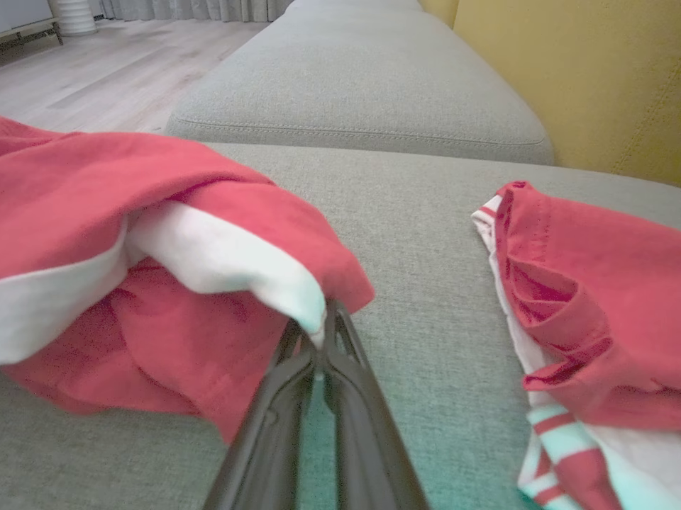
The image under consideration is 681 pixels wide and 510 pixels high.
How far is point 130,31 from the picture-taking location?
264.2cm

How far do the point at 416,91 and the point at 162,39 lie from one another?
8.694 feet

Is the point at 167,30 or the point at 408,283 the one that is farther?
the point at 167,30

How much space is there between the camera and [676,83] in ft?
1.28

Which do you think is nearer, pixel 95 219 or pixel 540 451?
pixel 95 219

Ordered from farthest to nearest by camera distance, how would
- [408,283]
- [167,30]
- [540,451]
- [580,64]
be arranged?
1. [167,30]
2. [580,64]
3. [408,283]
4. [540,451]

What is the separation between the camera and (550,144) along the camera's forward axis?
0.51 m

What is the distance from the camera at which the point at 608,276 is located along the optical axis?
0.15 metres

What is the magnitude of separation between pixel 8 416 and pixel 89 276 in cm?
7.6

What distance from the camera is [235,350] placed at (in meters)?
0.10

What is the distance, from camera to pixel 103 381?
0.10 meters

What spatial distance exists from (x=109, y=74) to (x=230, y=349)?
87.78 inches

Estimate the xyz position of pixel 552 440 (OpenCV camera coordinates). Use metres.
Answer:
(0.069, 0.060, 0.112)

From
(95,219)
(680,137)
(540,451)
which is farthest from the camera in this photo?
(680,137)

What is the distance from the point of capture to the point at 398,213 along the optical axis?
232 mm

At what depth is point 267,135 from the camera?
464 millimetres

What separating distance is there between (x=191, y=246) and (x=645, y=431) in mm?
154

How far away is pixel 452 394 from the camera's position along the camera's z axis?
0.14m

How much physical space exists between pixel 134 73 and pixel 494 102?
192.6 cm

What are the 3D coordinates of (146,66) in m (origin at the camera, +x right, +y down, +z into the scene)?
(-1.054, -1.025, 1.889)

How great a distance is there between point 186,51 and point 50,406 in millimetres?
2579

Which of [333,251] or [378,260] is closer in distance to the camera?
[333,251]

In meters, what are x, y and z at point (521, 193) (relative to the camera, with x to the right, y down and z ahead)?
(0.083, -0.028, 0.169)
